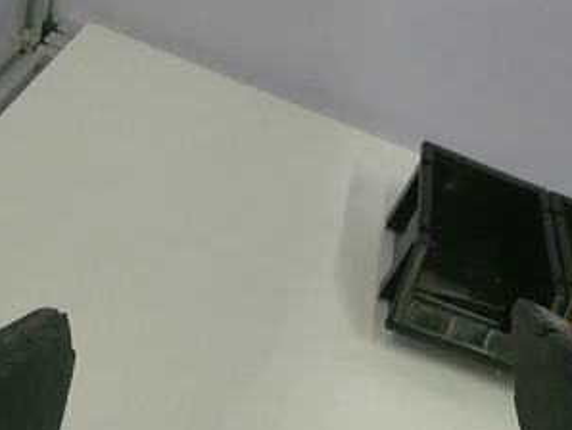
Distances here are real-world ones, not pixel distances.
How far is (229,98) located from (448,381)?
0.354m

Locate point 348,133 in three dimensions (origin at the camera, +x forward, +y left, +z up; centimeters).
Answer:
(77.6, -6.4, 8.4)

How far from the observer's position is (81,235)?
0.551m

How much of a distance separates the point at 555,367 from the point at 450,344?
1.476 feet

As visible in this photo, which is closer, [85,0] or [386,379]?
[386,379]

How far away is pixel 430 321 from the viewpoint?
21.81 inches

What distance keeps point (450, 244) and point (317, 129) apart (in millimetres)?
185

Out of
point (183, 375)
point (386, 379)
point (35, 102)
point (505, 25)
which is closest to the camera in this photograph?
point (183, 375)

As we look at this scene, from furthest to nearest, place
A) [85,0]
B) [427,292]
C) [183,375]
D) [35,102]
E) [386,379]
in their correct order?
[85,0], [35,102], [427,292], [386,379], [183,375]

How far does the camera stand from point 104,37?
2.489 feet

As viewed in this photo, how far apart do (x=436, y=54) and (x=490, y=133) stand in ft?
0.341

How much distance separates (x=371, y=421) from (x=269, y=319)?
0.339 feet

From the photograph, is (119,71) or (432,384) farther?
(119,71)

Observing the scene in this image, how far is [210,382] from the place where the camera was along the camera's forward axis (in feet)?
1.617

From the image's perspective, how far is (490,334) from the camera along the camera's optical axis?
555 mm

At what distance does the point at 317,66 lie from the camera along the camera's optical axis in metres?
0.762

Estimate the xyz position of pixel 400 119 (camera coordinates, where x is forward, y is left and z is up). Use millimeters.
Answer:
(782, -118, 98)

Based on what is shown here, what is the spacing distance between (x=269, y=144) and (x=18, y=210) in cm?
25.3

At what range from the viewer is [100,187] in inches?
23.53

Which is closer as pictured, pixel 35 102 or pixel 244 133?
pixel 35 102

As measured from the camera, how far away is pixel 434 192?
0.665 metres

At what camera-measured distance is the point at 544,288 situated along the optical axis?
0.587 m

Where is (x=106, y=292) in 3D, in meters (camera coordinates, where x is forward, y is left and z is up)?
(0.520, 0.125, -0.054)
